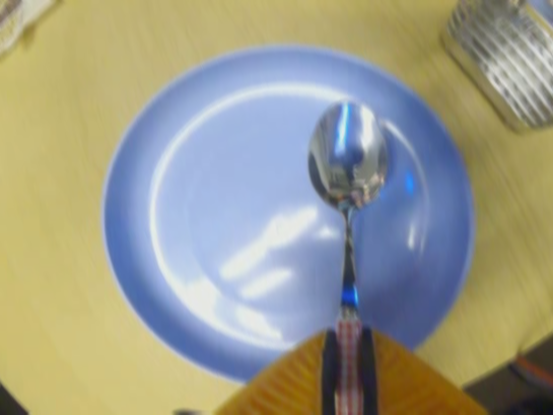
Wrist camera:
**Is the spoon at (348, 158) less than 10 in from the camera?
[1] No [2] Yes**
[2] Yes

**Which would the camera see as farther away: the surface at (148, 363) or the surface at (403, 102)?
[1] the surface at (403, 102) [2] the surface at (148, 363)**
[2] the surface at (148, 363)

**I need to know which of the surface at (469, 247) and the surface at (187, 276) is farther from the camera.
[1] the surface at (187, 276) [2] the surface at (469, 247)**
[1] the surface at (187, 276)

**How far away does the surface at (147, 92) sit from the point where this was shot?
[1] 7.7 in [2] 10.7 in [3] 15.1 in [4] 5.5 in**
[1] 7.7 in

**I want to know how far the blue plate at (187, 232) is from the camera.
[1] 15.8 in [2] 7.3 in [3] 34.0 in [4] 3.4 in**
[2] 7.3 in

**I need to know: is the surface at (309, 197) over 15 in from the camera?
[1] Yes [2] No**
[2] No

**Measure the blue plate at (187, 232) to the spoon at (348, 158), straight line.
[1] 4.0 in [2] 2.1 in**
[1] 4.0 in

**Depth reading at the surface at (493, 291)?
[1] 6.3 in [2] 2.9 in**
[1] 6.3 in

